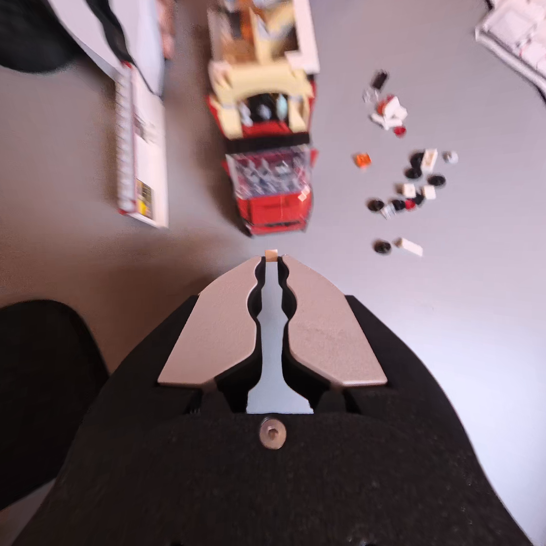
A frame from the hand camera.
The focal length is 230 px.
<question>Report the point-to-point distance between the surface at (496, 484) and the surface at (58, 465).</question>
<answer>12 in.</answer>
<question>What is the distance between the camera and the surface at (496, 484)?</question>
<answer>6 in.</answer>
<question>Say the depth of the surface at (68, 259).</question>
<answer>7 in.</answer>
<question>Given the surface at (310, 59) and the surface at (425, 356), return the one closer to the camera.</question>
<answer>The surface at (310, 59).</answer>
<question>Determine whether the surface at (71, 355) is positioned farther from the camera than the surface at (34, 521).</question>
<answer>Yes.</answer>
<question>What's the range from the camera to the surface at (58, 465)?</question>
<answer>6 in.</answer>
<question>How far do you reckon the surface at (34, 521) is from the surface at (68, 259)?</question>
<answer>8 in.</answer>
